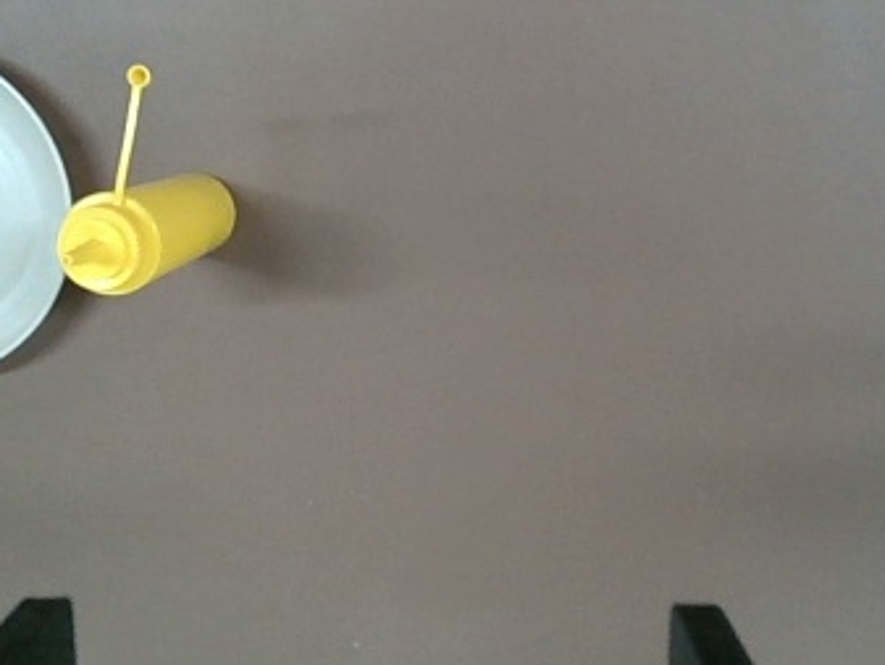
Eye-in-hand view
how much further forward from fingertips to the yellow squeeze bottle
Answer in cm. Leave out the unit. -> 30
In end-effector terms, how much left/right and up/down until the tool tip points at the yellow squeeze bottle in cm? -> left by 13 and up by 3
